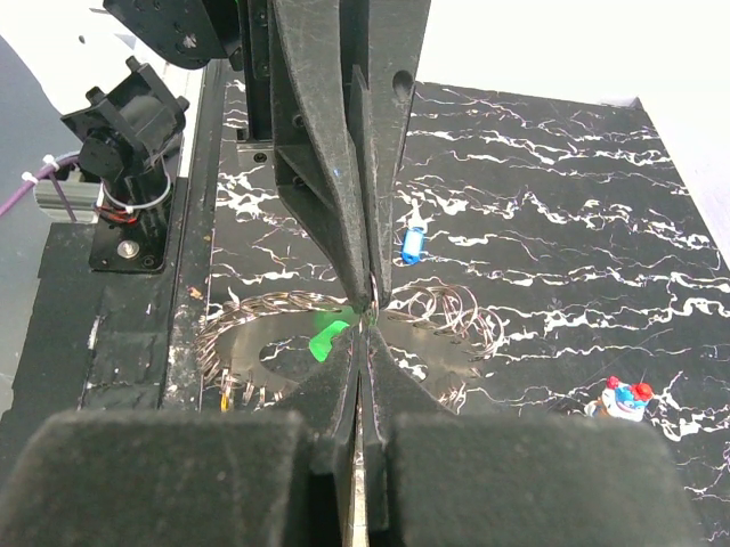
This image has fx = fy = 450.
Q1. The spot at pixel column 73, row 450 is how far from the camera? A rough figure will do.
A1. 3 cm

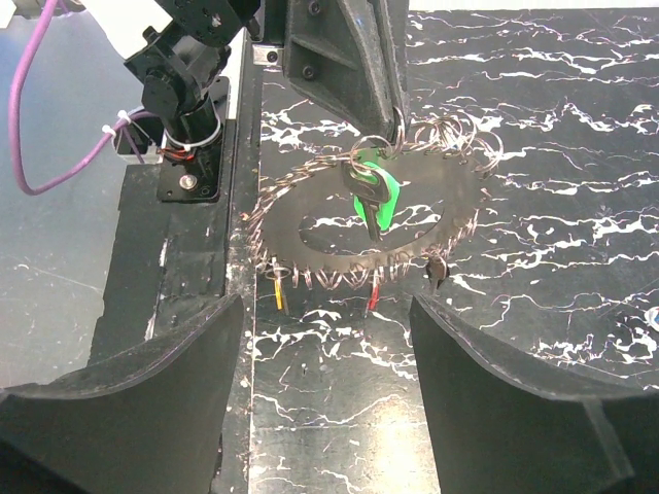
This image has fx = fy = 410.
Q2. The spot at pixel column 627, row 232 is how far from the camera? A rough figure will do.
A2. 45 cm

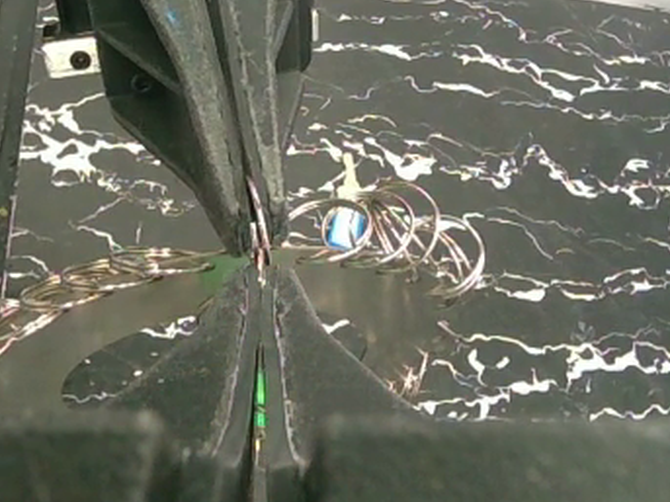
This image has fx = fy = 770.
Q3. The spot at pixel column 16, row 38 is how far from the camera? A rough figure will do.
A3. 55 cm

